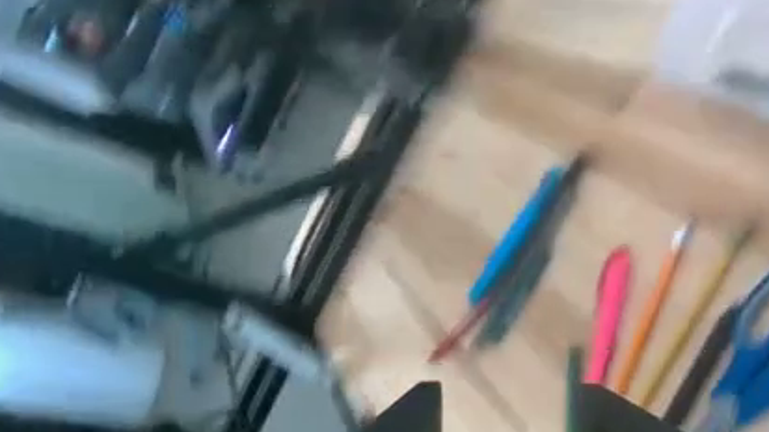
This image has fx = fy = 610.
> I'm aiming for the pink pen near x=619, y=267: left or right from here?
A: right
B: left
A
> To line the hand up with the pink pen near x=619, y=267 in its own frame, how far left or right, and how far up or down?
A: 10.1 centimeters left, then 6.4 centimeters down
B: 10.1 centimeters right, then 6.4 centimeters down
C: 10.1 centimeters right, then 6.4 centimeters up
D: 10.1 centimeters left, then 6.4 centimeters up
B
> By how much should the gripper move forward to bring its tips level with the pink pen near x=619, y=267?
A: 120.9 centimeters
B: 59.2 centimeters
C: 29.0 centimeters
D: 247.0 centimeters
C
